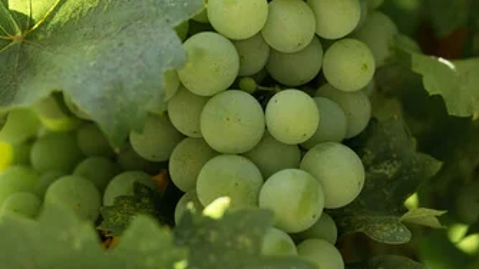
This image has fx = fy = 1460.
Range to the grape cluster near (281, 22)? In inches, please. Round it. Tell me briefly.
The grape cluster near (281, 22) sits 14 in from the camera.

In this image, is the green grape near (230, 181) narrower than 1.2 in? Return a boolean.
True

